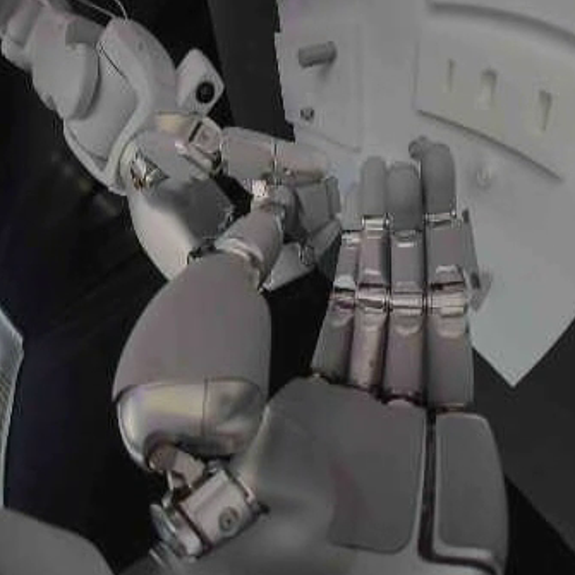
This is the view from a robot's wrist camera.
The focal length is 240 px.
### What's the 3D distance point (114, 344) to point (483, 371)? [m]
Just about 1.322 meters.

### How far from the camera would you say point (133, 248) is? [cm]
It's about 134.3 centimeters away.

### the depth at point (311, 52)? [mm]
It's 160 millimeters away.

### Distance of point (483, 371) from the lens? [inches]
Somewhere near 8.0 inches.

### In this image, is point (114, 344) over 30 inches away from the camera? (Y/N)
Y

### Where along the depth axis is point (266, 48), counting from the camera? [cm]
Somewhere near 27.5 centimeters.

